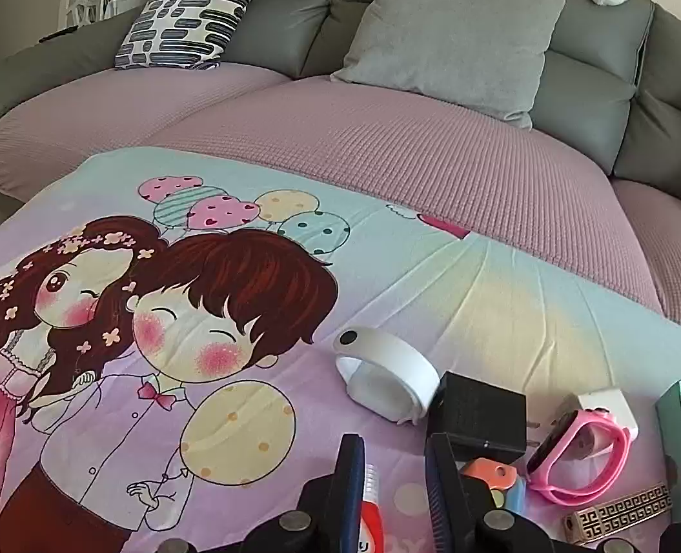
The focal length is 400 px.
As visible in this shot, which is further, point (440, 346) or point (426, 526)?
point (440, 346)

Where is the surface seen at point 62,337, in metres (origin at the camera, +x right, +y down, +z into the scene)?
(-0.197, 0.032, 0.228)

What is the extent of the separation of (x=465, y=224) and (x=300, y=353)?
24.7 centimetres

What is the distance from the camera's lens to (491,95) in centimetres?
66.9

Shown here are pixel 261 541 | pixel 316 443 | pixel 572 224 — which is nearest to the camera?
pixel 261 541

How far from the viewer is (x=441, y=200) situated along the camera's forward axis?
16.64 inches

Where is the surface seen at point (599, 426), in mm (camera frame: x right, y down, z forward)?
(152, 84, 184)

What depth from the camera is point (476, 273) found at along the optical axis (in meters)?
0.31

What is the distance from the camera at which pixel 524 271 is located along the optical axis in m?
0.33

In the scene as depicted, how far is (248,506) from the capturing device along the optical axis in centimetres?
16.7

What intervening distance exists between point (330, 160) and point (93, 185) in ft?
0.90

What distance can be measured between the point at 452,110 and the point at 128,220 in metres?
0.57

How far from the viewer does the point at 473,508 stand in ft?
0.24

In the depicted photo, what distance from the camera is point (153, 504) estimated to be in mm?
160

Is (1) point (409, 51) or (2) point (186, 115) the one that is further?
(1) point (409, 51)

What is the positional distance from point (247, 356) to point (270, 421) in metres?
0.04

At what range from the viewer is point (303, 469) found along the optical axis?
7.27 inches

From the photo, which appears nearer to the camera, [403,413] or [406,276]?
[403,413]

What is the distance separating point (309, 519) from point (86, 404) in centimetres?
19.6

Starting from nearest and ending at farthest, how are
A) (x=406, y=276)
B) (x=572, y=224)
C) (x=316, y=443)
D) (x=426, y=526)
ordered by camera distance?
1. (x=426, y=526)
2. (x=316, y=443)
3. (x=406, y=276)
4. (x=572, y=224)

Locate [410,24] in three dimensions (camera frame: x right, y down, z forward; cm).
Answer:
(11.9, -51.3, 67.4)

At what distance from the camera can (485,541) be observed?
0.210ft

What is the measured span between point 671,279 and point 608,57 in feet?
2.09
